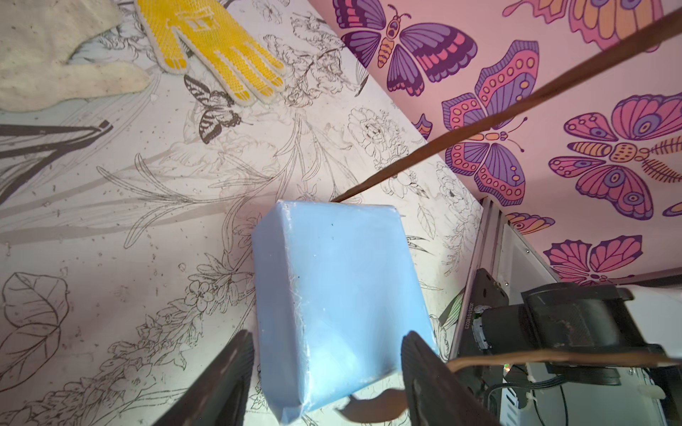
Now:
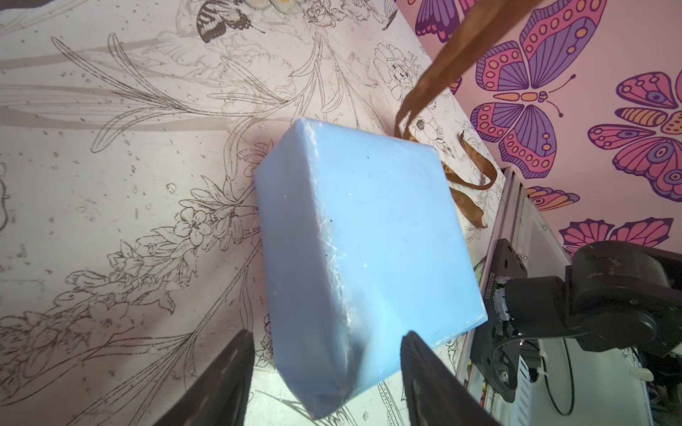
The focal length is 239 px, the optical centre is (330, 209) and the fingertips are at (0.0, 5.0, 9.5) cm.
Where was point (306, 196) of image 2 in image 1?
[282, 259]
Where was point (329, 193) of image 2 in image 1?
[299, 256]
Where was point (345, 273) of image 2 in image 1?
[308, 316]
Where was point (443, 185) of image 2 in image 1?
[401, 238]
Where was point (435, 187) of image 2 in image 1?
[393, 242]
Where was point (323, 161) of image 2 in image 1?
[295, 232]
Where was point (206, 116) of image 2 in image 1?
[208, 203]
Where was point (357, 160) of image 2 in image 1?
[324, 229]
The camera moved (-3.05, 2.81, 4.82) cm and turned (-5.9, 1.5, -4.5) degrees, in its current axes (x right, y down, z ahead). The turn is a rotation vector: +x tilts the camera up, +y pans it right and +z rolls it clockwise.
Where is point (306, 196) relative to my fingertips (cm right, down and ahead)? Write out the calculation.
Match in image 1: (282, 259)
Lens distortion: small, but non-square pixels can throw off triangulation
Depth by eye ≈ 12.3 cm
Right of the camera = (x - centre x) · depth / focal length = (306 - 330) · 12.3 / 239 = -1.2 cm
Down from the camera = (y - centre y) · depth / focal length = (196 - 209) · 12.3 / 239 = -0.7 cm
From the fingertips = (right, down, depth) - fingertips = (-1.2, -0.7, 12.3) - (0.0, 5.0, 9.5) = (-1.2, -5.7, 2.8) cm
Between the fingers? no
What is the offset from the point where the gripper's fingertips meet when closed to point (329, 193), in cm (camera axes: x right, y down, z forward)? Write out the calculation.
Match in image 1: (299, 256)
Lens distortion: small, but non-square pixels can throw off triangulation
Depth by eye ≈ 12.3 cm
Right of the camera = (x - centre x) · depth / focal length = (329 - 330) · 12.3 / 239 = -0.1 cm
Down from the camera = (y - centre y) · depth / focal length = (193 - 209) · 12.3 / 239 = -0.8 cm
From the fingertips = (right, down, depth) - fingertips = (-0.1, -0.8, 12.3) - (0.0, 5.0, 9.5) = (-0.1, -5.8, 2.8) cm
Between the fingers? no
